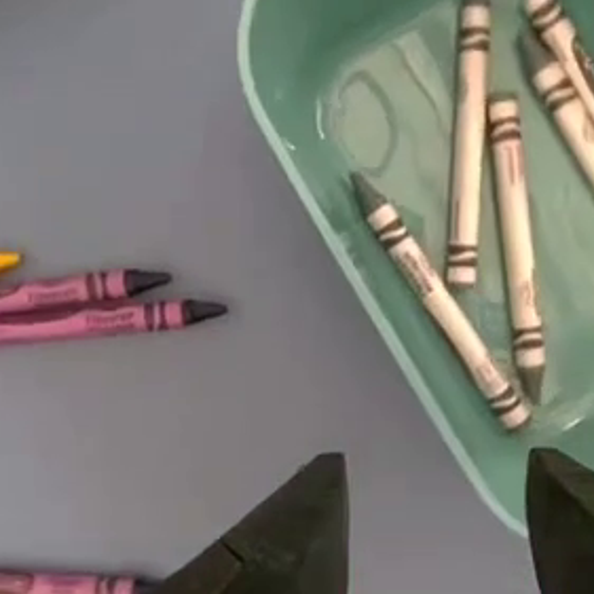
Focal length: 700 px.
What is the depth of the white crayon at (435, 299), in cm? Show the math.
True size ≈ 9.0 cm
Edges: (351, 175), (521, 425)
Size in pixels = √((521 - 351)² + (425 - 175)²) = 302 px
Depth = focal length × true size / size in pixels = 700 × 9.0 / 302 = 20.9 cm
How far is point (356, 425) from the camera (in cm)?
21.9
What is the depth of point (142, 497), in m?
0.22
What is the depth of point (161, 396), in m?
0.22
